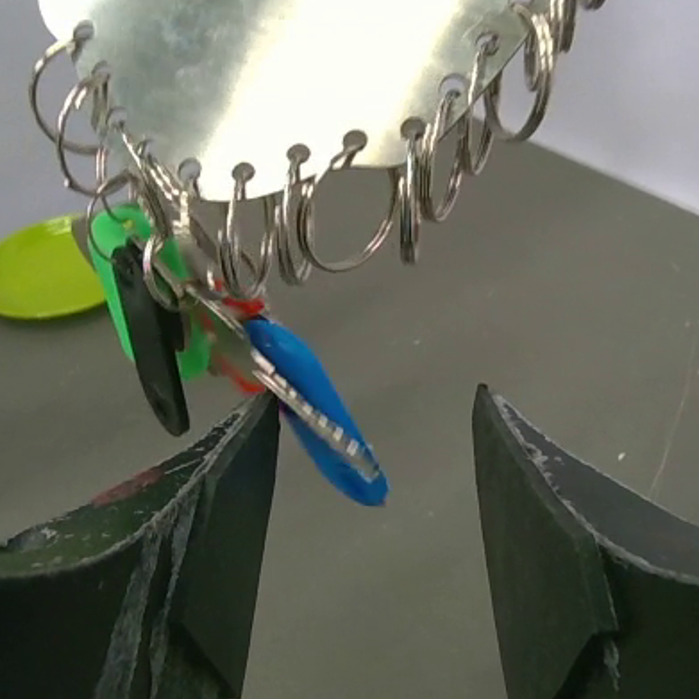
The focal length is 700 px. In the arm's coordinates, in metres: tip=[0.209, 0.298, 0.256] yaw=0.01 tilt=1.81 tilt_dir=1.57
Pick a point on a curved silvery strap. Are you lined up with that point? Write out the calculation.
Curved silvery strap: pixel (324, 36)
Going straight down, the gripper lands at: (375, 406)
Offset right in the picture: about -0.008 m
Offset up in the picture: about 0.015 m
Picture right, in the arm's axes = (cos(yaw), sin(yaw)) = (cos(0.01), sin(0.01)) = (1.000, 0.010)
Picture up, in the arm's axes = (-sin(yaw), cos(yaw)) = (-0.010, 1.000)
Move = offset right * picture right + offset up * picture up = -0.008 * (1.000, 0.010) + 0.015 * (-0.010, 1.000) = (-0.008, 0.015) m
Goal = tip + move = (0.209, 0.298) + (-0.008, 0.015) = (0.201, 0.313) m
Distance to move = sqrt((-0.008)^2 + 0.015^2) = 0.017 m
Lined up (within 0.02 m)? 0.017 < 0.02, so yes
